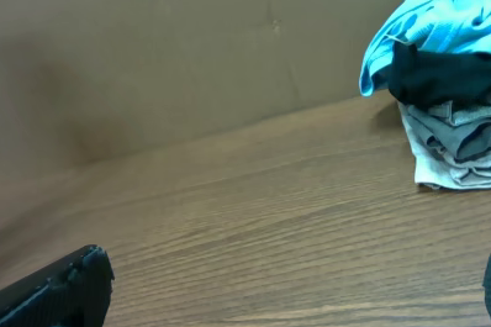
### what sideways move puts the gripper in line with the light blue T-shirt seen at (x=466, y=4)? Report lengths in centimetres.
15.1 cm right.

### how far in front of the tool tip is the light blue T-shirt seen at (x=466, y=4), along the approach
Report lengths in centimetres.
30.1 cm or so.

